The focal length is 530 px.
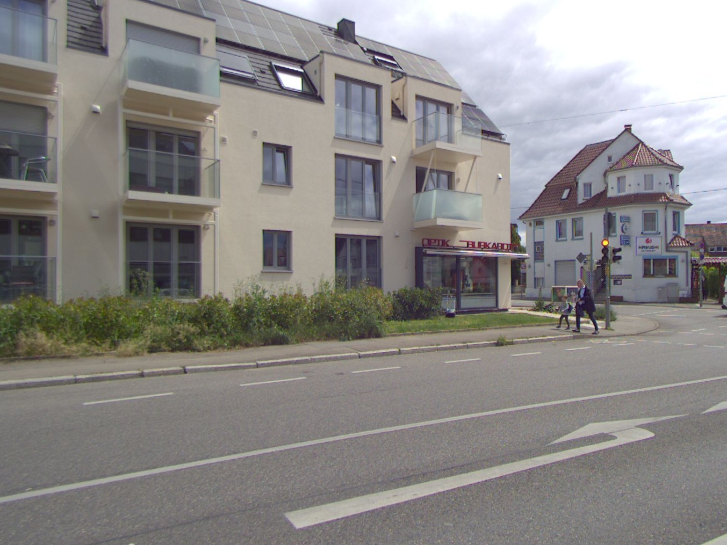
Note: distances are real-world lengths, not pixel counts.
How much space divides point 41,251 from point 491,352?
38.7 feet

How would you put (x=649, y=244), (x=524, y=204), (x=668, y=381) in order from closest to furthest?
(x=668, y=381) → (x=649, y=244) → (x=524, y=204)

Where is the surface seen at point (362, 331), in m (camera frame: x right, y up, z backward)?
(0.01, -1.48, -13.96)

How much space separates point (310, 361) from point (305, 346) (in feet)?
3.58

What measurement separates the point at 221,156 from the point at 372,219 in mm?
5740

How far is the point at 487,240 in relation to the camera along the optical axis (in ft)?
75.0

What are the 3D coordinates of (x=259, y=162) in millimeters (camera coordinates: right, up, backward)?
(-3367, 3476, -17733)

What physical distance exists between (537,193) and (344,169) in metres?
33.5

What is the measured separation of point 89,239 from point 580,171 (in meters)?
39.1

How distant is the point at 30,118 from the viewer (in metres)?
14.5

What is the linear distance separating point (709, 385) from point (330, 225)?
1335 cm

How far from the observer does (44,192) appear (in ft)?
45.2

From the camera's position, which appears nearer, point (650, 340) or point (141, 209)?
point (650, 340)

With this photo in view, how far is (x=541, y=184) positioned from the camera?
47976mm

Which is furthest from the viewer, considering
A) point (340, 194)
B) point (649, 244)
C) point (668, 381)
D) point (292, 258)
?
point (649, 244)

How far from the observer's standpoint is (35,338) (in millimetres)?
10374

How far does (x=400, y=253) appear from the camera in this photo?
20.4m

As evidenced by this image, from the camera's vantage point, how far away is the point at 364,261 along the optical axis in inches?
779

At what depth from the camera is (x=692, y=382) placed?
7636mm

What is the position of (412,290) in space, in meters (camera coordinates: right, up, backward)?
(1.77, -0.60, -18.66)

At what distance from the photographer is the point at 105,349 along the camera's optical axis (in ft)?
35.7

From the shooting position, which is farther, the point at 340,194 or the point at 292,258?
the point at 340,194

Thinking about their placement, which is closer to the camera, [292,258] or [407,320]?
[407,320]
